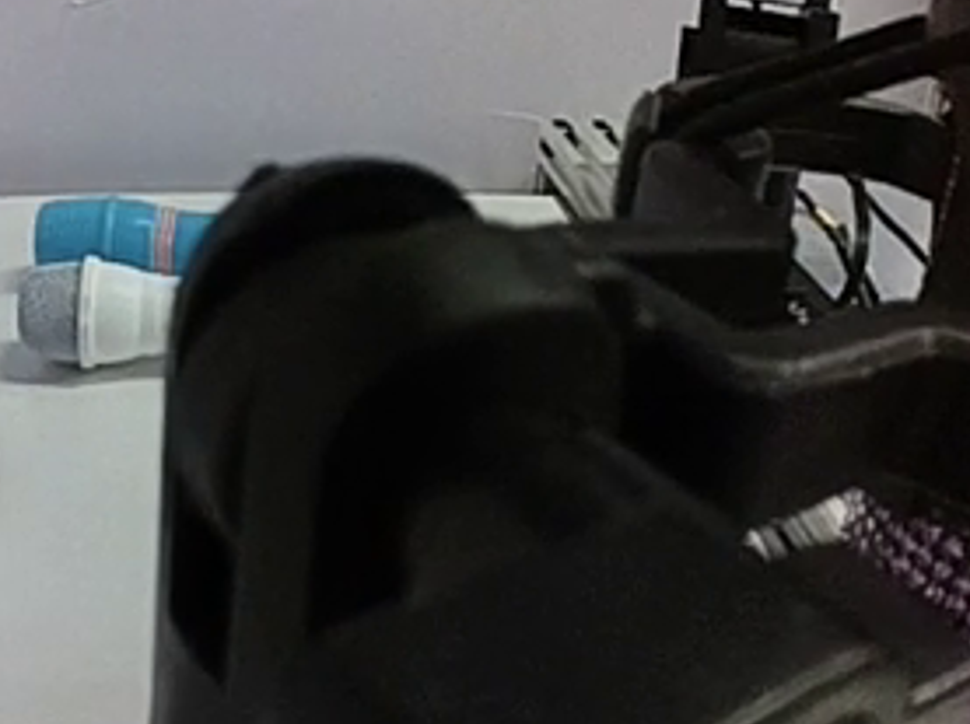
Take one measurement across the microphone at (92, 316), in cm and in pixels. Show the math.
Physical size ≈ 4.5 cm
Edges: (83, 364), (104, 262)
Size in the image = √((104 - 83)² + (364 - 262)²) = 104 px
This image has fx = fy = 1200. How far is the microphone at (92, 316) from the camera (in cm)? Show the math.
Depth = focal length × physical size / size in the image = 1200 × 4.5 / 104 = 51.9 cm
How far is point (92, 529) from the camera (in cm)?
42.8
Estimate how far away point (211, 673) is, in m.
0.062
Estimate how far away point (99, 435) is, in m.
0.482
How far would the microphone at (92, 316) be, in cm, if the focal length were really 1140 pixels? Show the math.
Depth = focal length × physical size / size in the image = 1140 × 4.5 / 104 = 49.3 cm
